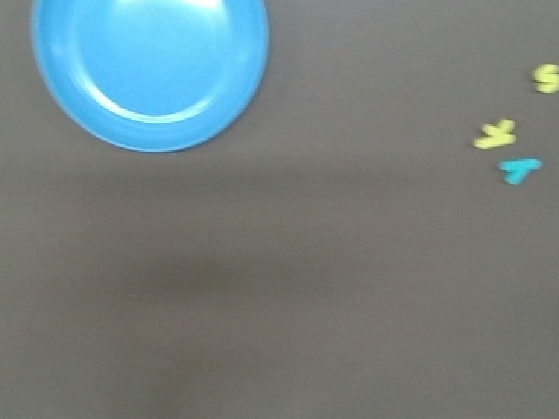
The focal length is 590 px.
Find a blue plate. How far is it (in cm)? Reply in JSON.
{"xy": [152, 25], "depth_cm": 51.5}
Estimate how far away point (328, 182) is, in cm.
56.5
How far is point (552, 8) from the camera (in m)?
0.524
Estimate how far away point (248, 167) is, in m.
0.559
